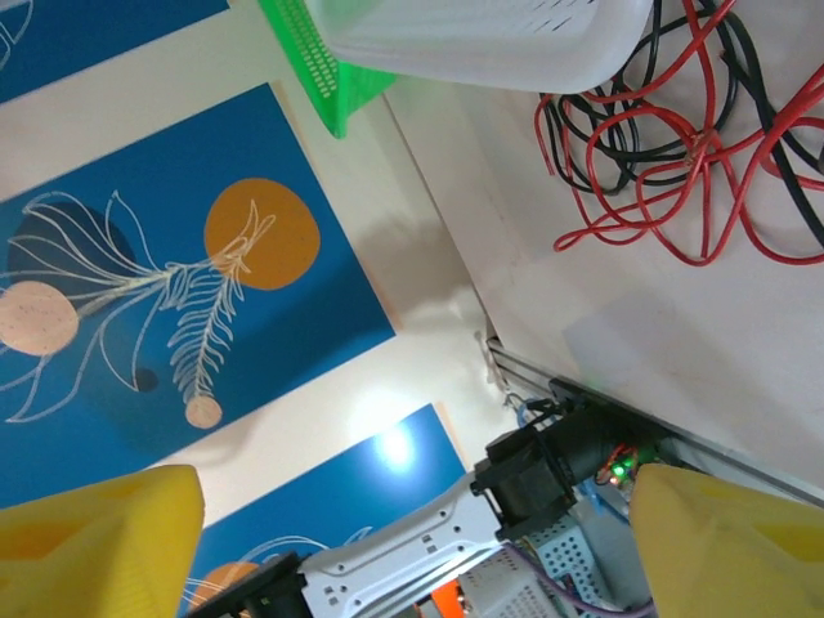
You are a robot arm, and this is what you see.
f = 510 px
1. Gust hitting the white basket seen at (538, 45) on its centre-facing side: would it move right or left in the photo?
Right.
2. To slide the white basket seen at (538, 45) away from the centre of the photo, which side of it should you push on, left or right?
Left.
